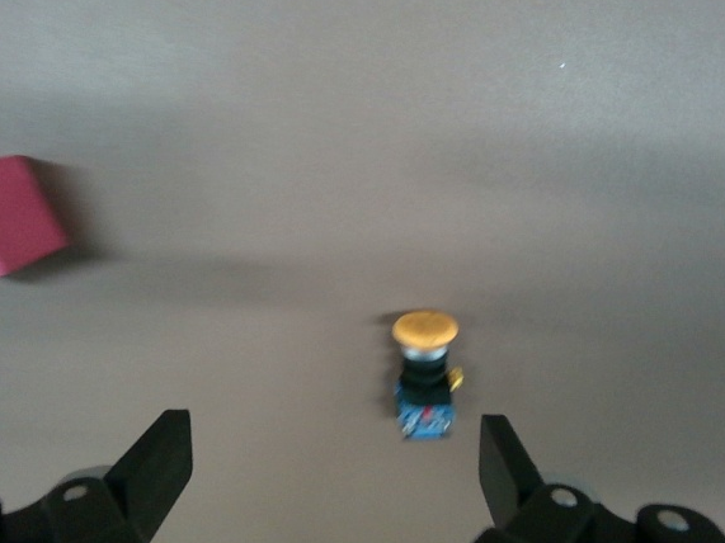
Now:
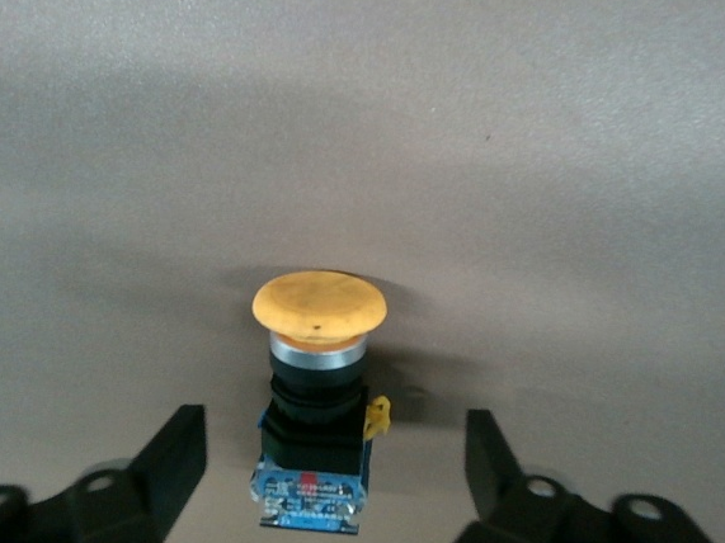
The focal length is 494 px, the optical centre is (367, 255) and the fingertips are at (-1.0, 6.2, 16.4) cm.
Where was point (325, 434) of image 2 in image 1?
[432, 389]
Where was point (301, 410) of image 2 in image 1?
[419, 378]
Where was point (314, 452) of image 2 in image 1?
[427, 398]
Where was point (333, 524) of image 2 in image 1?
[438, 434]
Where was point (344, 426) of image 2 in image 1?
[441, 384]
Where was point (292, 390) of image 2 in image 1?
[415, 369]
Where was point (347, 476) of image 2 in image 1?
[446, 406]
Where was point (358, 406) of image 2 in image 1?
[445, 375]
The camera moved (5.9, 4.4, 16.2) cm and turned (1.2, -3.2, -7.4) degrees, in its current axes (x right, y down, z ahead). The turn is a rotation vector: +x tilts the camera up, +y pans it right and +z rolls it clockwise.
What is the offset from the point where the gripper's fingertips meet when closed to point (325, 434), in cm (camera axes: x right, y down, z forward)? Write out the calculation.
Match in image 1: (432, 389)
Lens distortion: small
Without the rotation = (432, 389) rotated by (-1.2, 3.2, 7.4) degrees = (442, 410)
Disparity in x = 442 - 325 = 117 px
Pixels from centre = 442 - 367 = 75 px
Depth = (focal length * move right - pixels from centre * move ahead) / disparity = (494 * 5.9 - 75 * 16.2) / 117 = (2914.6 - 1215) / 117 = 1699.6 / 117 = 14.5 cm
Right of the camera = (x - centre x) * depth / focal length = (325 - 367) * 14.5 / 494 = -1.2 cm
Down from the camera = (y - centre y) * depth / focal length = (434 - 255) * 14.5 / 494 = 5.3 cm
From the fingertips = (right, down, depth) - fingertips = (-1.2, 5.3, 14.5) - (-1.0, 6.2, 16.4) = (-0.2, -0.9, -1.9) cm
Between the fingers? maybe
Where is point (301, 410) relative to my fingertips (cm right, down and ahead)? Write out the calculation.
Match in image 1: (419, 378)
Lens distortion: small
Without the rotation = (419, 378) rotated by (-1.2, 3.2, 7.4) degrees = (430, 397)
Disparity in x = 430 - 301 = 129 px
Pixels from centre = 430 - 367 = 63 px
Depth = (focal length * move right - pixels from centre * move ahead) / disparity = (494 * 5.9 - 63 * 16.2) / 129 = (2914.6 - 1020.6) / 129 = 1894 / 129 = 14.7 cm
Right of the camera = (x - centre x) * depth / focal length = (301 - 367) * 14.7 / 494 = -2.0 cm
Down from the camera = (y - centre y) * depth / focal length = (410 - 255) * 14.7 / 494 = 4.6 cm
From the fingertips = (right, down, depth) - fingertips = (-2.0, 4.6, 14.7) - (-1.0, 6.2, 16.4) = (-1.0, -1.6, -1.7) cm
Between the fingers? maybe
